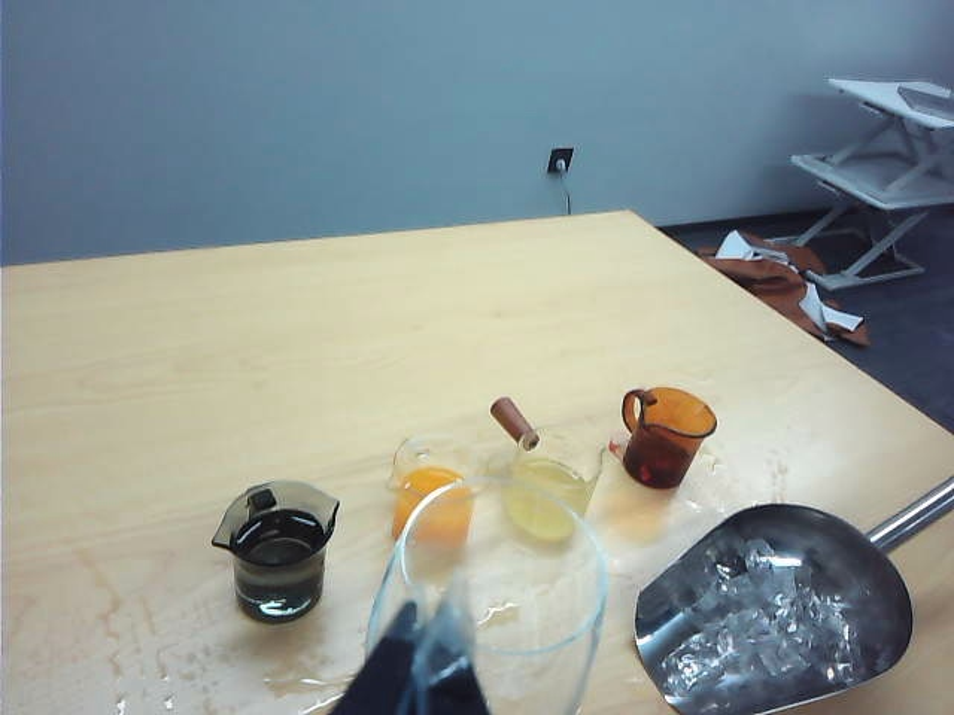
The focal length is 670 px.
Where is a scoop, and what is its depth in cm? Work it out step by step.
Pixel: (775, 611)
Endpoints: (635, 627), (905, 588)
Apparent size = √((905 - 635)² + (627 - 588)²) = 273 px
True size ≈ 17.0 cm
Depth = focal length × true size / apparent size = 670 × 17.0 / 273 = 41.7 cm
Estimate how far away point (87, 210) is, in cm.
164.1
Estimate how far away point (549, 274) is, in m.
0.79
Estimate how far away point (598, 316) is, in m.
0.73
